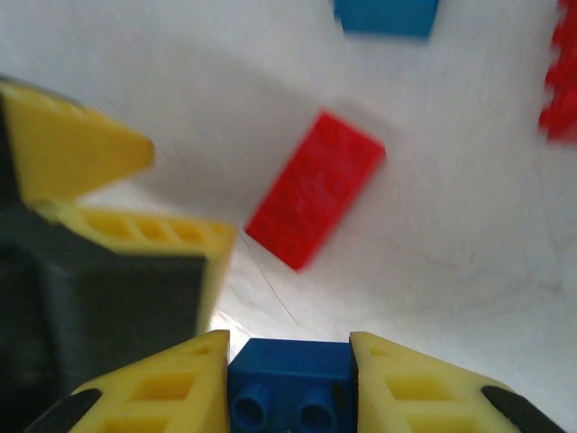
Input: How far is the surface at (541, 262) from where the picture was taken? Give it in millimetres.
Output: That's 138 millimetres.
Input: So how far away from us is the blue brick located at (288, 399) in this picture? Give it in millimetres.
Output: Close to 81 millimetres.
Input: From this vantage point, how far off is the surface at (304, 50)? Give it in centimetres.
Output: Somewhere near 17.3 centimetres.
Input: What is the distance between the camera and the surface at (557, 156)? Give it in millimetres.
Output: It's about 138 millimetres away.
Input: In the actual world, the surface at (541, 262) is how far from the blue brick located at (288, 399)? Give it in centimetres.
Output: 11.8 centimetres or so.
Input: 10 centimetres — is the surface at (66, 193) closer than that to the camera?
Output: No
